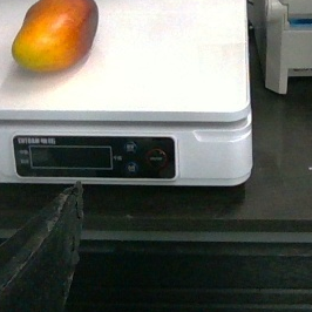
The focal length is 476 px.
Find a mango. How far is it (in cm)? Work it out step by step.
Position in the image: (55, 30)
Edge pixels: (25, 17), (90, 47)
Span in pixels = √((90 - 25)² + (47 - 17)²) = 72 px
Real span ≈ 6.0 cm
Distance = focal length · real span / span in pixels = 476 · 6.0 / 72 = 39.7 cm
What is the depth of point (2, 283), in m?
0.073
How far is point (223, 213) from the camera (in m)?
0.396
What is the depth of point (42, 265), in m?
0.082
